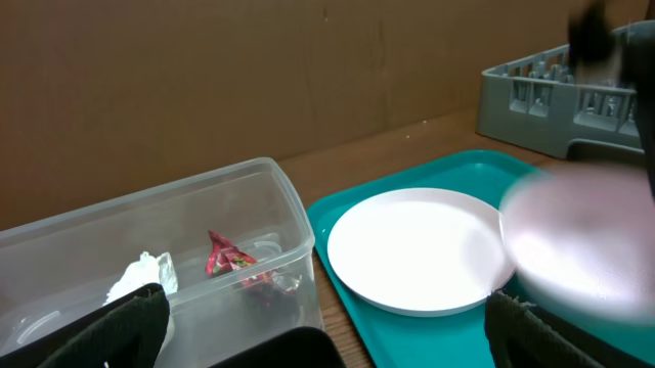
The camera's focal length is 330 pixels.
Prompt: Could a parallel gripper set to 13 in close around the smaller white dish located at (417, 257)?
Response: Yes.

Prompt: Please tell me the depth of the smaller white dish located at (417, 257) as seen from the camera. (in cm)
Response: 33.7 cm or so.

